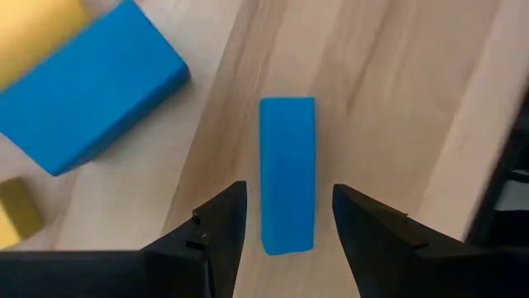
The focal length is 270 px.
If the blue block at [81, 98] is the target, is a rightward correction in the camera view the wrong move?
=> yes
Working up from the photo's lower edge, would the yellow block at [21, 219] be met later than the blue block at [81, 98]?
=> no
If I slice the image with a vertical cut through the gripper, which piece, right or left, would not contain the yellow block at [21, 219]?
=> right
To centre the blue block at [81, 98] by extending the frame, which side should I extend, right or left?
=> left
